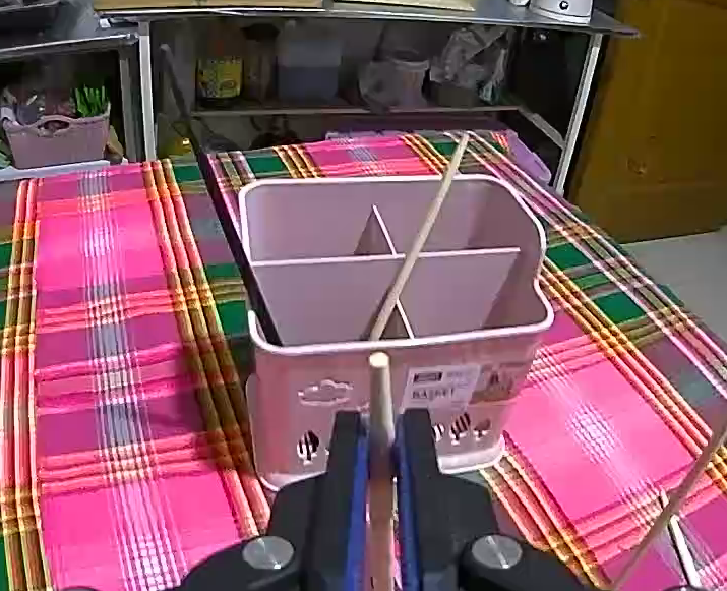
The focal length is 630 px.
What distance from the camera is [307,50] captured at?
1.45 m

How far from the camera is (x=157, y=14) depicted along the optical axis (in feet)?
3.24

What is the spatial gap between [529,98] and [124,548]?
5.344ft

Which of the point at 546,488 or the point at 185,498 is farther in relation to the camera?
the point at 546,488

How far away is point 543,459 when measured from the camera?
36.2 cm

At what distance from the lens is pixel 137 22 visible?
1.01 metres

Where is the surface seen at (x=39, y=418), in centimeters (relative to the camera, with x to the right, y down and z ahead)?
(-20.0, 7.7, 34.5)

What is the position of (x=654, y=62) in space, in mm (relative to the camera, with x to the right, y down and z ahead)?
(774, -614, 1456)

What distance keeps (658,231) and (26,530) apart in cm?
201.4

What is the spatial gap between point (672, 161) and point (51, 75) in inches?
66.49

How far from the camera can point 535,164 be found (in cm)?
153.8

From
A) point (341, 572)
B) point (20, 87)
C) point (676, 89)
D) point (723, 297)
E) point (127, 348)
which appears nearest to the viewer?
point (341, 572)

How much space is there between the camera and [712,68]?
5.058 ft

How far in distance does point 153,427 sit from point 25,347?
119 mm

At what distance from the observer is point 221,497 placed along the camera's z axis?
0.32 metres

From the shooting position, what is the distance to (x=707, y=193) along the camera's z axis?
1894 mm

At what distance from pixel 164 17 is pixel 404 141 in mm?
607

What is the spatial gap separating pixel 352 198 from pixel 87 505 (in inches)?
8.75

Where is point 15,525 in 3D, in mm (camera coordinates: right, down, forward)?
(-188, 126, 286)

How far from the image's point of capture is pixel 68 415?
13.77 inches

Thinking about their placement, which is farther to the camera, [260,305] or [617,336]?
[617,336]

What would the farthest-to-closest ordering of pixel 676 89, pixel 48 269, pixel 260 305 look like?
pixel 676 89 > pixel 48 269 > pixel 260 305

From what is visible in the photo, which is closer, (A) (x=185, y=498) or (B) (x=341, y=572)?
(B) (x=341, y=572)
